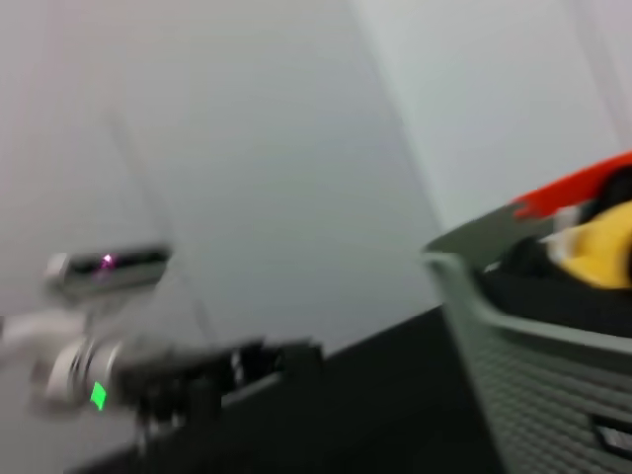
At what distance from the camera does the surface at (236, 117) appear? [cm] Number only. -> 80.1
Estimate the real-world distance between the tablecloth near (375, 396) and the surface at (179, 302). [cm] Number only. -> 27.4
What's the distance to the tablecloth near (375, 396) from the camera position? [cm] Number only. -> 70.2
